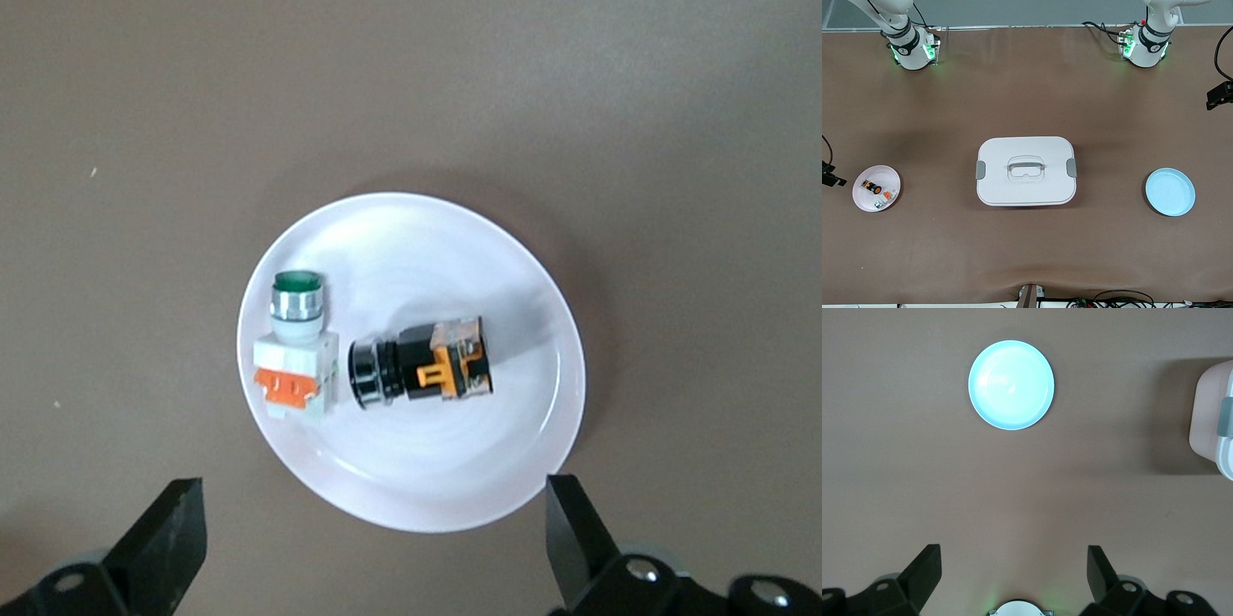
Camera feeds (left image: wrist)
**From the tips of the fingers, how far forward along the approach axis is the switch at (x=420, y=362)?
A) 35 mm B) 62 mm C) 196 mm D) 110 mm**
D)

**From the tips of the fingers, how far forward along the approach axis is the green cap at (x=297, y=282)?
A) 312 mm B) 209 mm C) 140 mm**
C)

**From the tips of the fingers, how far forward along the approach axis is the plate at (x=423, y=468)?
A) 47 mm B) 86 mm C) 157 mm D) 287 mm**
C)

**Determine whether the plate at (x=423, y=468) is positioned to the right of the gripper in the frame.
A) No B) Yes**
B)

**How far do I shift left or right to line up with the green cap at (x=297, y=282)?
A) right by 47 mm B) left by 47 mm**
B)

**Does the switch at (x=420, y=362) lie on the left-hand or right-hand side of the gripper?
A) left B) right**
B)

